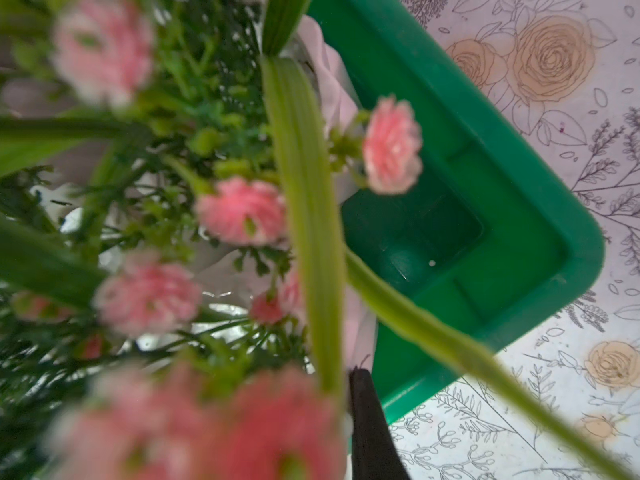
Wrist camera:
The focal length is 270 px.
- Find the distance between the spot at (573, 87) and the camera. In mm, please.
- about 129 mm
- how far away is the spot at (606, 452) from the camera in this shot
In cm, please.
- about 15.0 cm
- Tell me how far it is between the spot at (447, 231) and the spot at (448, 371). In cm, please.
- about 7.6 cm
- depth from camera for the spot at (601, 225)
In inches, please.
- about 5.3 in
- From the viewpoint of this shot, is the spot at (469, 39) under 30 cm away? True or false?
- true
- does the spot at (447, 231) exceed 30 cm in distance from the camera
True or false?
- false
